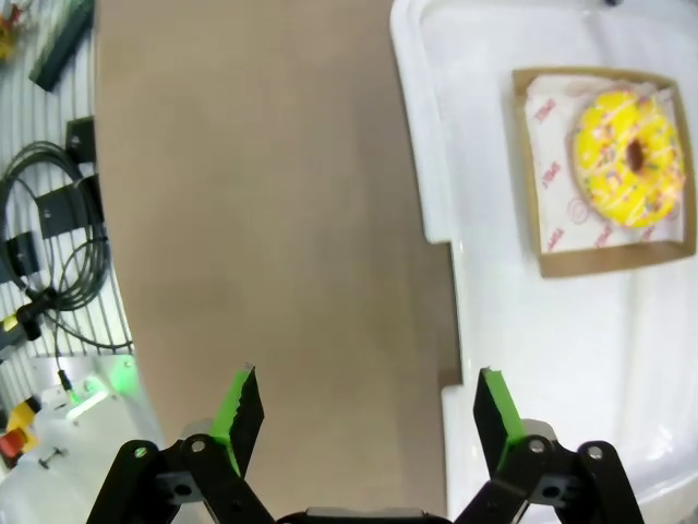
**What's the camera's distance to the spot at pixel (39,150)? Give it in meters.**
0.391 m

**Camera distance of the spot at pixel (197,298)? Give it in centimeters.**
27.9 cm

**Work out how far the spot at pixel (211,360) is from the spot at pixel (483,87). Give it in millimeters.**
277 mm

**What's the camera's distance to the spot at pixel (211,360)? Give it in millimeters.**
287 mm

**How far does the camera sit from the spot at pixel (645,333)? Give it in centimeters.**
25.1 cm

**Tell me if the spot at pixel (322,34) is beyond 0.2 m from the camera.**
yes

